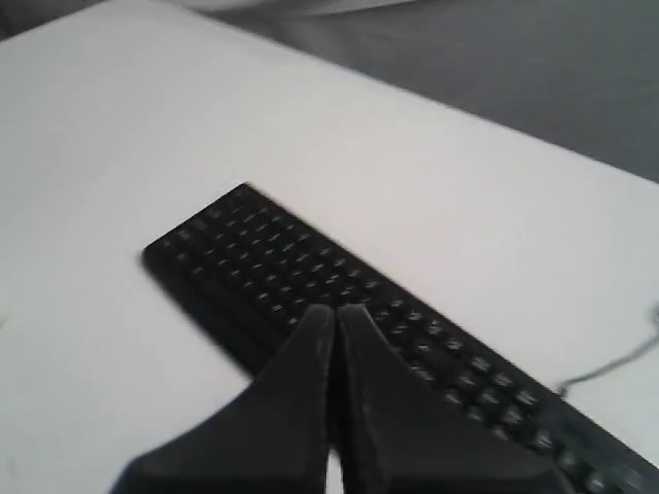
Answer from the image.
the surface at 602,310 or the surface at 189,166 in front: surface at 602,310
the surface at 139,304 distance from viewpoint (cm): 46.5
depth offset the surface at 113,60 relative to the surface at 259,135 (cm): 13.2
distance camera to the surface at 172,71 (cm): 75.3
